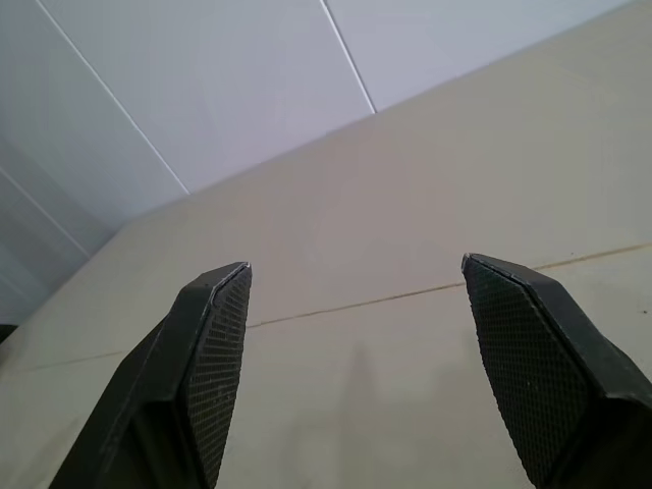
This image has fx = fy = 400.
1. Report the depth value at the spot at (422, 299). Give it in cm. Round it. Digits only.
26
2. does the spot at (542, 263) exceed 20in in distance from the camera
No.
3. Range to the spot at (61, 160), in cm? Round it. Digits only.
92
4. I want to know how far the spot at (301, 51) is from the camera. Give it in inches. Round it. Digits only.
24
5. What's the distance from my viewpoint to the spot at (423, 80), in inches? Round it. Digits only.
23
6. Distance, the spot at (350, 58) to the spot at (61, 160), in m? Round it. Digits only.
0.72
